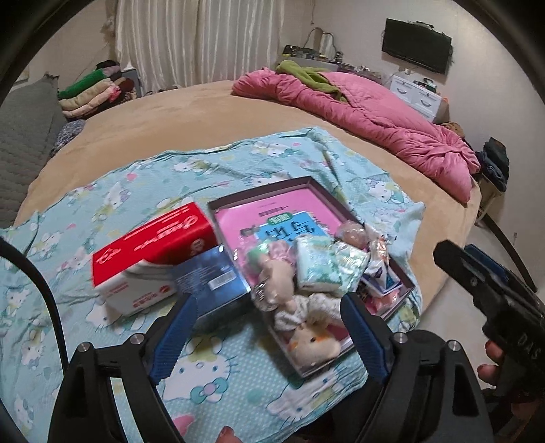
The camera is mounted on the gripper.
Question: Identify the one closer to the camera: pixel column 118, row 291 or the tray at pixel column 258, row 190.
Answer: Pixel column 118, row 291 is in front.

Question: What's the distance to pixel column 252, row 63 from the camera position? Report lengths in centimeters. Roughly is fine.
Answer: Its depth is about 219 cm.

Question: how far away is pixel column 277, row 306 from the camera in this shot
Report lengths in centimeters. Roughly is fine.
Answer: 23 cm.

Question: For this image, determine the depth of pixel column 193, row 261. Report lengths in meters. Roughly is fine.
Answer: 0.24 m.

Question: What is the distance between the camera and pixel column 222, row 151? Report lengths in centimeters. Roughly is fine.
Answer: Close to 53 cm.

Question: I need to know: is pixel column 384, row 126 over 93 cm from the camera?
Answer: No.

